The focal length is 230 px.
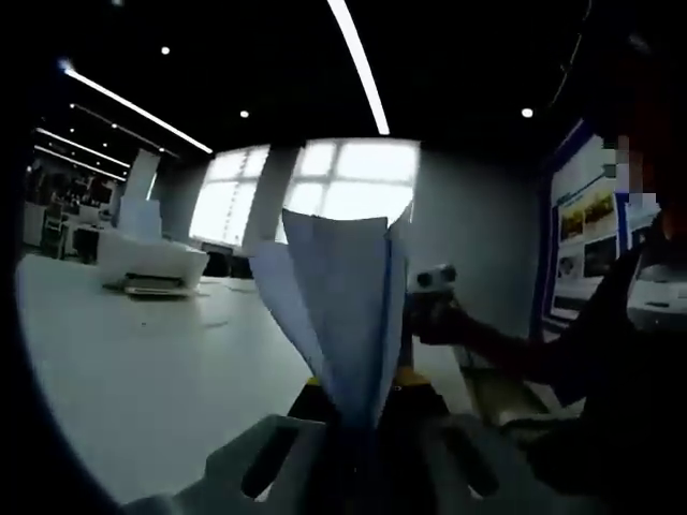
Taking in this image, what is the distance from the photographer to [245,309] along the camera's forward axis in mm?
660

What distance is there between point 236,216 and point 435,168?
10.027ft

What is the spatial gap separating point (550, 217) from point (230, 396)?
2.607m

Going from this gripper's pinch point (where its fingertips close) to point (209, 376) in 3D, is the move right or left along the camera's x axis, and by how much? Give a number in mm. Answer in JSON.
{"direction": "left", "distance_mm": 226}

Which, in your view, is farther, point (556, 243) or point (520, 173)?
point (520, 173)

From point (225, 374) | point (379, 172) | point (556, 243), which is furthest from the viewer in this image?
point (379, 172)

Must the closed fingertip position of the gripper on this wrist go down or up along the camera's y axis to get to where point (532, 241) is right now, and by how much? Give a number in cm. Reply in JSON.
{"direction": "up", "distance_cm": 23.0}

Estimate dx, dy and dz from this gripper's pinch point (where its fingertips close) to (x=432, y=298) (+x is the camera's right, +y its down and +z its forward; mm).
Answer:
(124, 21, 255)

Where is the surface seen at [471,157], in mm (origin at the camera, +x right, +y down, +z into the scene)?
(1353, -1250, 2380)

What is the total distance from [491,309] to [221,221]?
13.767ft

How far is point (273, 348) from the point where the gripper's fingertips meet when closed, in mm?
390

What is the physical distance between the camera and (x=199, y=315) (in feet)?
1.507

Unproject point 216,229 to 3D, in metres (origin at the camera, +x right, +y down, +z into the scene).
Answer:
(-2.582, -0.507, 3.368)

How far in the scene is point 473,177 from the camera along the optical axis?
7.706ft

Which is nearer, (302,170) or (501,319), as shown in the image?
(501,319)

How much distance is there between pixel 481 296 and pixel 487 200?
1099 mm

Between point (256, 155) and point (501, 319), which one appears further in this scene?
point (256, 155)

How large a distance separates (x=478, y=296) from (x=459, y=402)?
2160 mm

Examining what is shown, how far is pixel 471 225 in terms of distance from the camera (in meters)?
2.299

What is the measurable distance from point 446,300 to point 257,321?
19.87 inches

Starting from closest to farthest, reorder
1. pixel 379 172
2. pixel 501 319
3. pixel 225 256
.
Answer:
pixel 501 319, pixel 225 256, pixel 379 172

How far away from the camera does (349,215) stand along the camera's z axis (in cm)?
273.1

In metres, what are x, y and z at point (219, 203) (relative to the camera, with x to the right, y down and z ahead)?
(-2.604, -0.991, 3.435)

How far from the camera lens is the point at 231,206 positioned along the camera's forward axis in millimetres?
3322

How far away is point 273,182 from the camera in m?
3.112

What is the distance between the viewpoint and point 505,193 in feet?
7.220

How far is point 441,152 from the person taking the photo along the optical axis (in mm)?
2503
